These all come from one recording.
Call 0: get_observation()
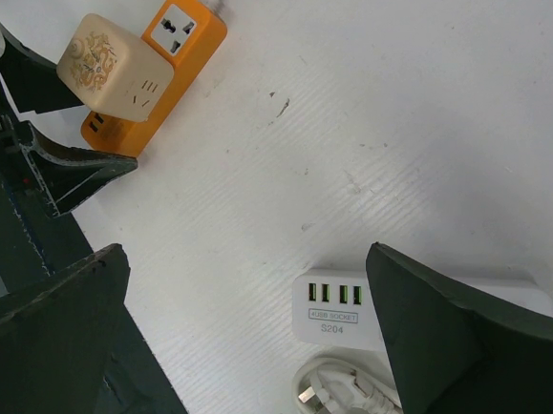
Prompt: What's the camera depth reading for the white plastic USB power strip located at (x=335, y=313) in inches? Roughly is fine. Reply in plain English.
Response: Roughly 11in from the viewpoint.

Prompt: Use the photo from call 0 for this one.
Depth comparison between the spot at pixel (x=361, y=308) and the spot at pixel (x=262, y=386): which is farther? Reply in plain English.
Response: The spot at pixel (x=262, y=386) is more distant.

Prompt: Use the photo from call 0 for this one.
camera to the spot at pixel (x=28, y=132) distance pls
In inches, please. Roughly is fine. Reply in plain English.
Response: Roughly 10in.

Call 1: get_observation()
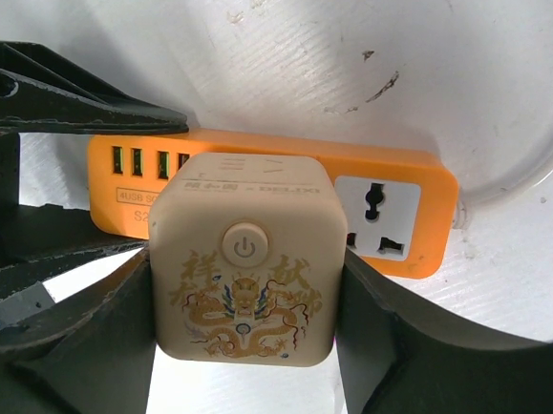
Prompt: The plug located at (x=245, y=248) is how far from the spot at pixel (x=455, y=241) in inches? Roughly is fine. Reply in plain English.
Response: It comes to 5in.

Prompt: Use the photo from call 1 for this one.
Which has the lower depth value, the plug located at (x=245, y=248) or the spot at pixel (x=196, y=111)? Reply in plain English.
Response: The plug located at (x=245, y=248) is nearer.

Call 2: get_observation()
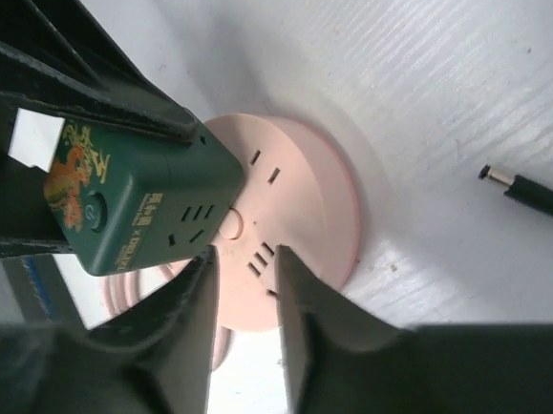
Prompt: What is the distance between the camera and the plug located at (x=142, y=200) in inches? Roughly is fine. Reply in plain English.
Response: Depth: 6in.

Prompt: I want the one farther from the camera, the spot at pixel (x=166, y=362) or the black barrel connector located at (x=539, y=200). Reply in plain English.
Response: The black barrel connector located at (x=539, y=200) is more distant.

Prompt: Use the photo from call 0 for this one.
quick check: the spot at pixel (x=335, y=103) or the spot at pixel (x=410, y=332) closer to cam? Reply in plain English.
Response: Closer: the spot at pixel (x=410, y=332)

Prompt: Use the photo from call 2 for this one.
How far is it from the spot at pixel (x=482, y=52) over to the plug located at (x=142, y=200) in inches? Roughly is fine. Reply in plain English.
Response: Roughly 5in in a straight line.

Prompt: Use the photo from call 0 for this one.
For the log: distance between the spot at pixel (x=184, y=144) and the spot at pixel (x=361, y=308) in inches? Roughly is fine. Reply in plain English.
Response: Somewhere around 8in.

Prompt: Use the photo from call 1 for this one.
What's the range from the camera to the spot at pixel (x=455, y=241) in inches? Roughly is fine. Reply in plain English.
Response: Somewhere near 8in.

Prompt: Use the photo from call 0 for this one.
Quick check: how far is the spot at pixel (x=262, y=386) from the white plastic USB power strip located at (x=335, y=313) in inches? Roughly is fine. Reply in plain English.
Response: About 4in apart.

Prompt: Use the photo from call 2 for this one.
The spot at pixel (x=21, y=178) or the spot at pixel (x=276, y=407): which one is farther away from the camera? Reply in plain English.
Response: The spot at pixel (x=276, y=407) is more distant.

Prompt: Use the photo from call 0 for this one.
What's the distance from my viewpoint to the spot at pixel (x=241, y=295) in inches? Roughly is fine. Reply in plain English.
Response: Looks like 14in.

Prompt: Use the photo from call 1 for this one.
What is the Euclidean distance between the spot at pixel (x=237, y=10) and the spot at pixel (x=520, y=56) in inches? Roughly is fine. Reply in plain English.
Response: The distance is about 5in.

